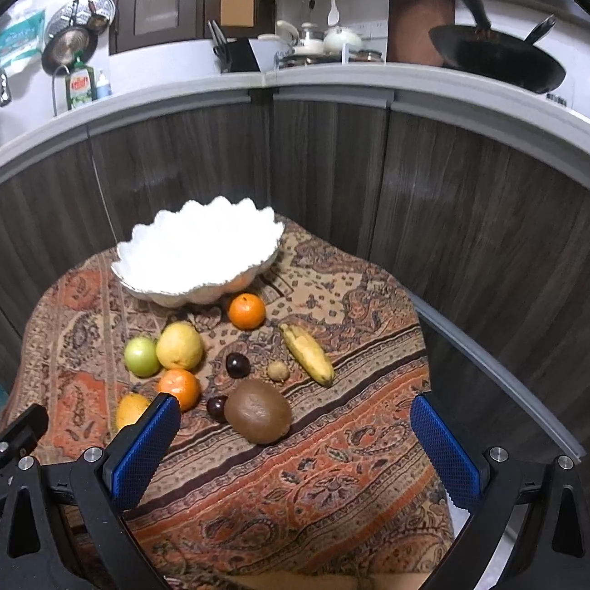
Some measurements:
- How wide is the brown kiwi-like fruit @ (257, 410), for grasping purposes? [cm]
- Just about 6.2cm.
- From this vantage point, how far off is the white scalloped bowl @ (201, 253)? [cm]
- That's 48.6cm.
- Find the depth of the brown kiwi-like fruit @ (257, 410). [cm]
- Around 23.6cm.
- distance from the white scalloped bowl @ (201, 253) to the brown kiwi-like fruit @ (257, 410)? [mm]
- They're about 346mm apart.
